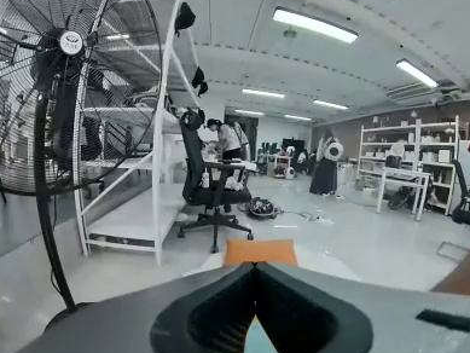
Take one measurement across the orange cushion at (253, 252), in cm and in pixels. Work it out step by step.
Actual span ≈ 36.0 cm
Opposite edges: (226, 252), (294, 252)
Apparent span = 294 - 226 = 68 px
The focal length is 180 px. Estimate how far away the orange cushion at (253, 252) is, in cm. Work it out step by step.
Distance from the camera = focal length · actual span / apparent span = 180 · 36.0 / 68 = 95.3 cm
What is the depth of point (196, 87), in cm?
220.0
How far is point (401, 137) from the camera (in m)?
4.243
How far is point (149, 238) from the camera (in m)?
1.161
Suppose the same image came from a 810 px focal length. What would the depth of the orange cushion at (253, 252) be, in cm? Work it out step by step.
Distance from the camera = focal length · actual span / apparent span = 810 · 36.0 / 68 = 428.8 cm
